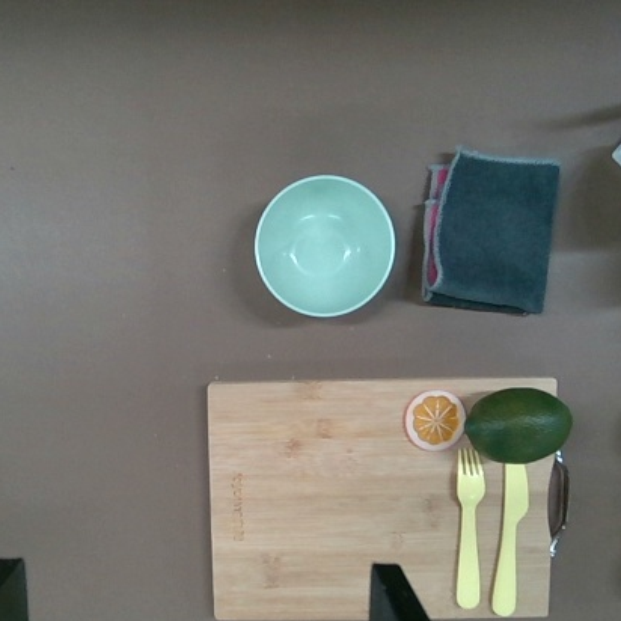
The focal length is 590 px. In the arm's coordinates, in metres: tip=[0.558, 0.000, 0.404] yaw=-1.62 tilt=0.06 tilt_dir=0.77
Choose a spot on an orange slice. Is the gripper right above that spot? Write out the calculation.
Orange slice: pixel (434, 419)
Going straight down, the gripper lands at: (246, 397)
Offset right in the image: about 0.176 m
Offset up in the image: about -0.022 m
Image right, in the arm's axes = (cos(yaw), sin(yaw)) = (cos(-1.62), sin(-1.62)) = (-0.049, -0.999)
Image up, in the arm's axes = (-sin(yaw), cos(yaw)) = (0.999, -0.049)
Move = offset right * image right + offset up * image up = 0.176 * (-0.049, -0.999) + (-0.022) * (0.999, -0.049) = (-0.031, -0.175) m
Goal = tip + move = (0.558, 0.000) + (-0.031, -0.175) = (0.527, -0.175) m
Distance to move = sqrt((-0.031)^2 + (-0.175)^2) = 0.178 m
Lined up (within 0.02 m)? 0.178 >= 0.02, so no
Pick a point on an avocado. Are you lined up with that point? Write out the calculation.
Avocado: pixel (517, 424)
Going straight down, the gripper lands at: (246, 397)
Offset right in the image: about 0.231 m
Offset up in the image: about -0.019 m
Image right, in the arm's axes = (cos(yaw), sin(yaw)) = (cos(-1.62), sin(-1.62)) = (-0.049, -0.999)
Image up, in the arm's axes = (-sin(yaw), cos(yaw)) = (0.999, -0.049)
Move = offset right * image right + offset up * image up = 0.231 * (-0.049, -0.999) + (-0.019) * (0.999, -0.049) = (-0.030, -0.230) m
Goal = tip + move = (0.558, 0.000) + (-0.030, -0.230) = (0.528, -0.230) m
Distance to move = sqrt((-0.030)^2 + (-0.230)^2) = 0.232 m
Lined up (within 0.02 m)? 0.232 >= 0.02, so no
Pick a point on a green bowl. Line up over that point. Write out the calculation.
Green bowl: pixel (323, 244)
Going straight down, the gripper lands at: (246, 397)
Offset right in the image: about 0.073 m
Offset up in the image: about 0.142 m
Image right, in the arm's axes = (cos(yaw), sin(yaw)) = (cos(-1.62), sin(-1.62)) = (-0.049, -0.999)
Image up, in the arm's axes = (-sin(yaw), cos(yaw)) = (0.999, -0.049)
Move = offset right * image right + offset up * image up = 0.073 * (-0.049, -0.999) + 0.142 * (0.999, -0.049) = (0.138, -0.080) m
Goal = tip + move = (0.558, 0.000) + (0.138, -0.080) = (0.696, -0.080) m
Distance to move = sqrt(0.138^2 + (-0.080)^2) = 0.160 m
Lined up already (within 0.02 m)? 0.160 >= 0.02, so no
